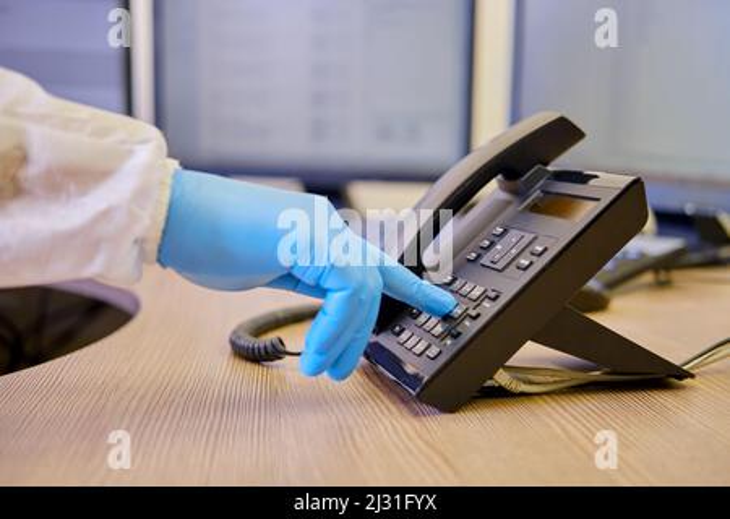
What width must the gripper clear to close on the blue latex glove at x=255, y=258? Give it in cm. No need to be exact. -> 11 centimetres
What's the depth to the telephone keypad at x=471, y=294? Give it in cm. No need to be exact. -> 87 centimetres
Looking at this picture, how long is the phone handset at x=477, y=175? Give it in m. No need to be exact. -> 0.20 metres
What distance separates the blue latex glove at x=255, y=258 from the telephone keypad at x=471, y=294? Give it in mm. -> 145 millimetres
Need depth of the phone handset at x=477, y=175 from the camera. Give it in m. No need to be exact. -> 0.97 metres
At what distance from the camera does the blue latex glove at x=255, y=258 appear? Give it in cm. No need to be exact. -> 86 centimetres
